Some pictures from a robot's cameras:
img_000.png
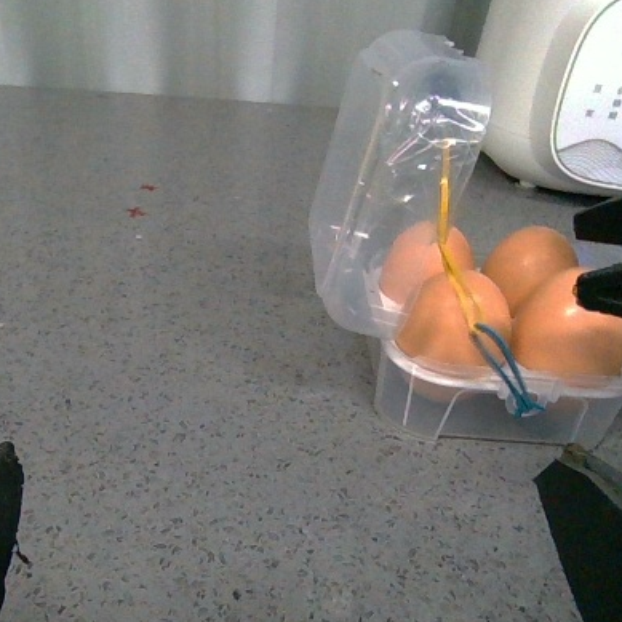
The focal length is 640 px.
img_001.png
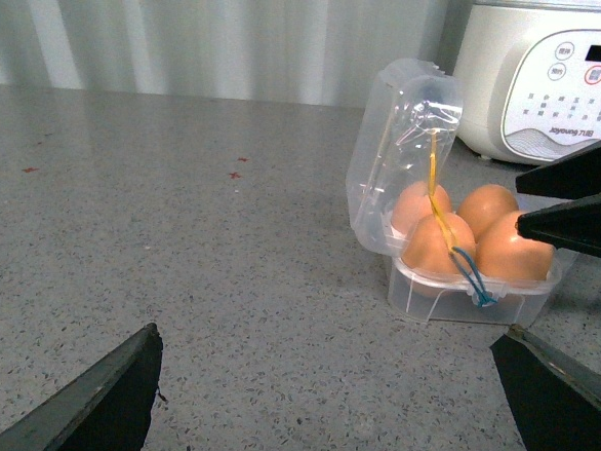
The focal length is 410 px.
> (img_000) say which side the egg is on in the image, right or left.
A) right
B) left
A
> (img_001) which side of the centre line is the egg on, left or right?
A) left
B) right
B
